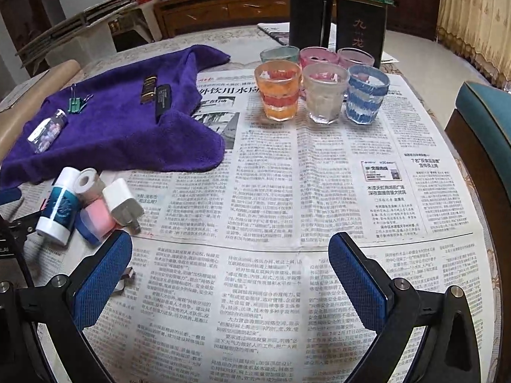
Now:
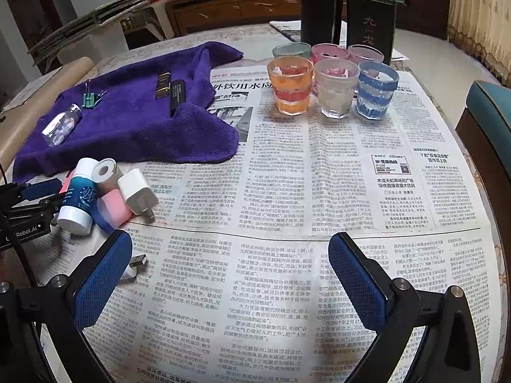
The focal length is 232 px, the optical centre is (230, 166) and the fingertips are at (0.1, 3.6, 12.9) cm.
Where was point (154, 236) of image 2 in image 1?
[140, 247]
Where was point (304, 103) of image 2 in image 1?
[293, 109]
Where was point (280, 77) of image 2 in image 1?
[267, 83]
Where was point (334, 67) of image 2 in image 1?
[323, 71]
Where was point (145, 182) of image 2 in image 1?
[129, 192]
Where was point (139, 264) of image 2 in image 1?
[126, 276]
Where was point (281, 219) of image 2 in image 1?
[270, 230]
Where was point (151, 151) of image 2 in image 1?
[136, 159]
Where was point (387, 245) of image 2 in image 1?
[378, 254]
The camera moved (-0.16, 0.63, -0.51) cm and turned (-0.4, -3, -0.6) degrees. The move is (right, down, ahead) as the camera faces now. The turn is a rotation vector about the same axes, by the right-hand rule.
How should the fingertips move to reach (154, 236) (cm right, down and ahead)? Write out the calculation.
In image 1: (140, 247)
Lens distortion: too large to triangulate
Estimated depth: about 17.8 cm
Right of the camera: about -6.4 cm
Down from the camera: about 5.7 cm
Offset = (right, down, depth) - fingertips = (-6.4, 5.7, 17.8) - (0.1, 3.6, 12.9) = (-6.5, 2.1, 4.9) cm
Would the fingertips close on that exact spot? no
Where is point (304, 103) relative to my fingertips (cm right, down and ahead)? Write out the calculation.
In image 1: (293, 109)
Lens distortion: small
Corrected for the turn = (293, 109) rotated by (0.4, 3, 0.6) degrees = (307, 107)
Disparity in y = 107 - 103 = 4 px, too small to triangulate
Estimated depth: about 23.3 cm
Right of the camera: about 7.9 cm
Down from the camera: about -6.8 cm
Offset = (right, down, depth) - fingertips = (7.9, -6.8, 23.3) - (0.1, 3.6, 12.9) = (7.8, -10.4, 10.4) cm
Would the fingertips close on that exact spot? no
